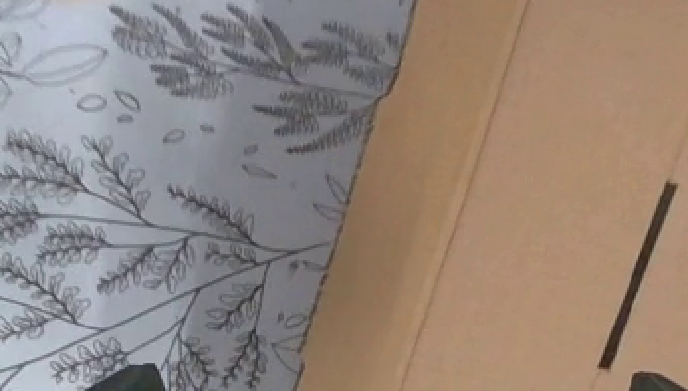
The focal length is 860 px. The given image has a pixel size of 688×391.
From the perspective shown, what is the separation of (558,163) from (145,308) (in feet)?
0.403

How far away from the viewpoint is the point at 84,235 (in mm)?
222

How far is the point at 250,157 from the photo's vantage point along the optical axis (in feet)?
0.771

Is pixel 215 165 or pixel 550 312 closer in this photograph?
pixel 215 165

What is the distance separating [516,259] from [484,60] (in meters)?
0.059

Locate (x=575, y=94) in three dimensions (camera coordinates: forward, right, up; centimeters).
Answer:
(24.5, 6.7, 2.9)

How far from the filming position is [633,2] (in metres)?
0.244

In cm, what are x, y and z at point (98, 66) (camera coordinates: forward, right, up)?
(22.4, -6.1, 3.2)

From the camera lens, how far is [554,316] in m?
0.255

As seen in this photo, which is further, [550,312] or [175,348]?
[550,312]

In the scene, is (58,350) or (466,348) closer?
(58,350)

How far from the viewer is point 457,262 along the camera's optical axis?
24.5cm

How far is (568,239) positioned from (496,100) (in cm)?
4.8

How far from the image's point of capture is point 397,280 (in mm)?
236

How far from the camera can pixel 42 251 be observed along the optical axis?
0.219m

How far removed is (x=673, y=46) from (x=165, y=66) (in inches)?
5.69

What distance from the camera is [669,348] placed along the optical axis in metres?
0.266

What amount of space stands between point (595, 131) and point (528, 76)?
27mm

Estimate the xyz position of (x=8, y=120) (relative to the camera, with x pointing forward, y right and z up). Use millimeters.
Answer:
(218, -81, 18)

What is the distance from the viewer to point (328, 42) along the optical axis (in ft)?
0.792

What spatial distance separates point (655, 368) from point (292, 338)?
11.9 centimetres
